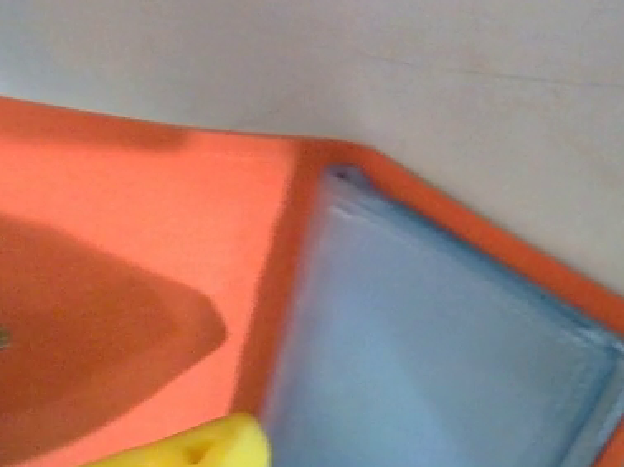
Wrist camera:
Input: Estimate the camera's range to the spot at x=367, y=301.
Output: The camera is 5.2 in from the spot at x=367, y=301.
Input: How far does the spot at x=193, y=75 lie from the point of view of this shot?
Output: The camera is 6.7 in from the spot at x=193, y=75.
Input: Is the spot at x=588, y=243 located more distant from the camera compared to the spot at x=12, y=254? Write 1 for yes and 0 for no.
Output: 0
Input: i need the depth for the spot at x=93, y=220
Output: The depth is 5.7 in.
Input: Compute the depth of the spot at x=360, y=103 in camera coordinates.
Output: Close to 5.1 in.
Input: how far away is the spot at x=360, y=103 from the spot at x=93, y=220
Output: Around 2.4 in.
